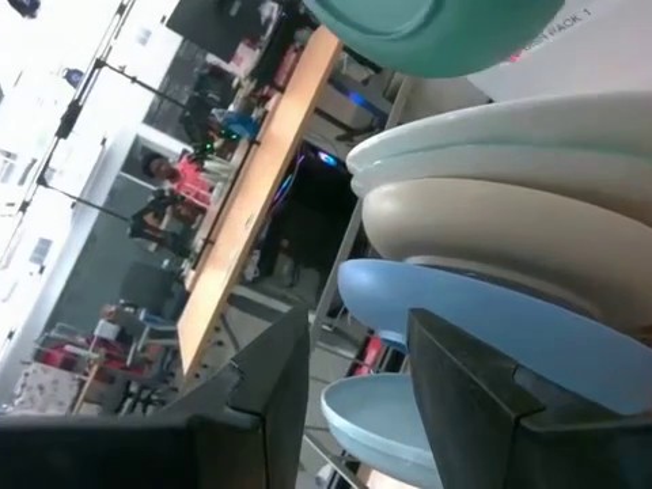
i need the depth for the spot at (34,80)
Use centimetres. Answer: 350.4 cm
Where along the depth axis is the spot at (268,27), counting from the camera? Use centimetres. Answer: 271.4 cm
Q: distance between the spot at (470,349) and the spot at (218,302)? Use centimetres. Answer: 181.1 cm
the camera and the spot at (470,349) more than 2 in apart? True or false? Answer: true
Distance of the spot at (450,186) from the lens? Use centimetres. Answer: 22.3 cm
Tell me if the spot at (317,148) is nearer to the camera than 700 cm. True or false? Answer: true
